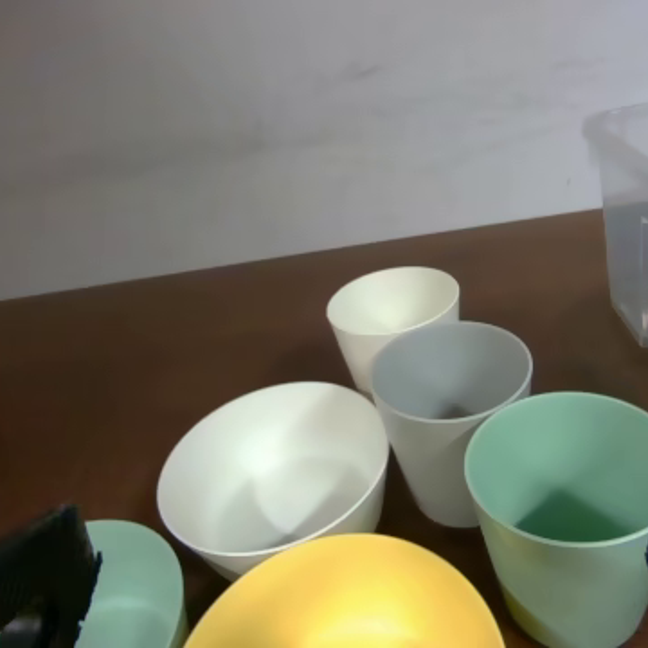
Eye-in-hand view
**Turning the photo 90 degrees so its left edge becomes the bottom, would the mint cup near (575, 459) be below or above the gripper?
(A) below
(B) above**
B

**In the camera image, if the gripper moves a little to the right, is it moving toward or away from the mint cup near (575, 459)?
(A) away from
(B) toward**
B

